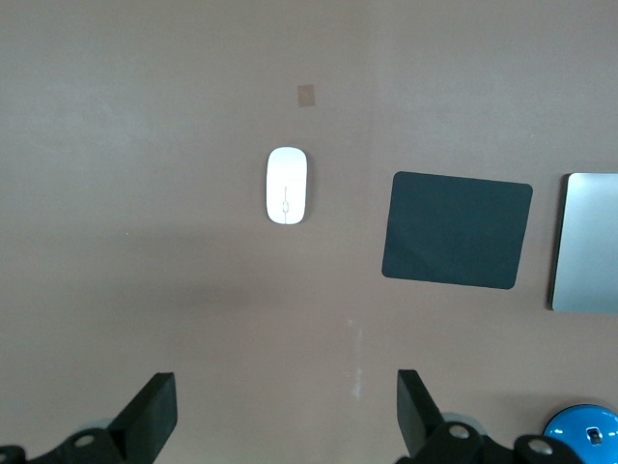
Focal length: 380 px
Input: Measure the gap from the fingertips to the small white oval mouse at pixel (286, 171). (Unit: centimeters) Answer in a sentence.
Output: From the fingertips, the distance to the small white oval mouse at pixel (286, 171) comes to 40.8cm.
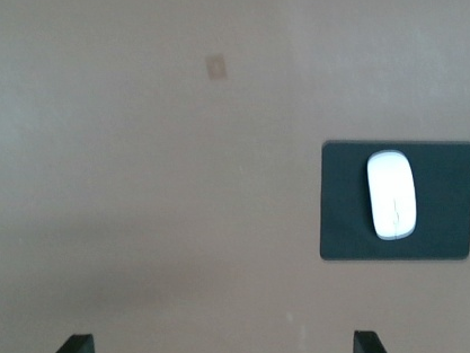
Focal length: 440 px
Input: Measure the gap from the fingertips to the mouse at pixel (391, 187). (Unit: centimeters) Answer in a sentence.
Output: From the fingertips, the distance to the mouse at pixel (391, 187) comes to 44.7cm.
